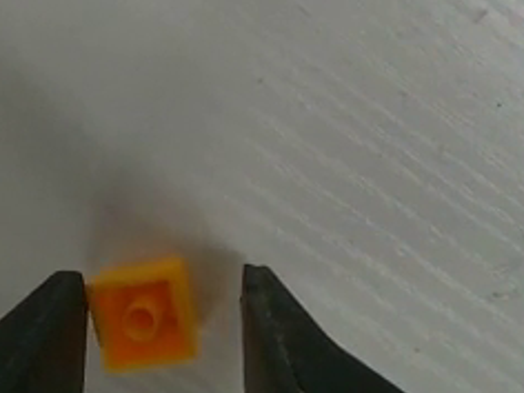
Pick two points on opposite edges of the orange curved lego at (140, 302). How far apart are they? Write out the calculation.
Real span ≈ 1.7 cm
Endpoints: (134, 266), (152, 364)
Span in the image = sqrt((152 - 134)^2 + (364 - 266)^2) = 100 px
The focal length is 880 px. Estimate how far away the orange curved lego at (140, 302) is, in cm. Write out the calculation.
Depth = focal length * real span / span in the image = 880 * 1.7 / 100 = 15.0 cm
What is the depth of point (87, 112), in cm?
15.3
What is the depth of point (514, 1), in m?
0.14
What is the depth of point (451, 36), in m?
0.14
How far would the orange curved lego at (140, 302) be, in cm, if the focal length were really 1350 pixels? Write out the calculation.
Depth = focal length * real span / span in the image = 1350 * 1.7 / 100 = 22.9 cm
